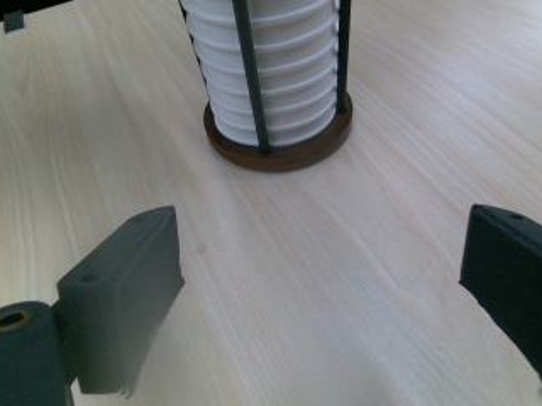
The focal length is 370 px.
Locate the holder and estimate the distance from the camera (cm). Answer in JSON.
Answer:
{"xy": [280, 153], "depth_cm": 23.6}

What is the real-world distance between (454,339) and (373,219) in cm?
7.6

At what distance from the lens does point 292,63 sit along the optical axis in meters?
0.196

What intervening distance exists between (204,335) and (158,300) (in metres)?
0.107

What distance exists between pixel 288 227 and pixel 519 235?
14.6 centimetres

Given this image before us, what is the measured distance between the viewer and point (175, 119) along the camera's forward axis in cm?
29.0

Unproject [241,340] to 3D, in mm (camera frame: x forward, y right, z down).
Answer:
(181, -14, 68)

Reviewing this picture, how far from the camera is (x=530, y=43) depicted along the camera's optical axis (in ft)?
0.984

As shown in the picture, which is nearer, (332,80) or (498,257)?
(498,257)

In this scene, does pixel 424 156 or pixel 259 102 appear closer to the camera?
pixel 259 102

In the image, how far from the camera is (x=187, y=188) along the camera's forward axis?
0.802 ft

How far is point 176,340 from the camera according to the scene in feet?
0.605

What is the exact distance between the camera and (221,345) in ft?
0.593

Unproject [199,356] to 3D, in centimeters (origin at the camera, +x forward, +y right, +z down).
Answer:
(17.9, -3.5, 7.4)

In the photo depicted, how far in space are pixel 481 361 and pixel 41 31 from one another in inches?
19.58

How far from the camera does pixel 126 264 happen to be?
0.072 m

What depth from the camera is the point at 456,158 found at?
23.4 cm
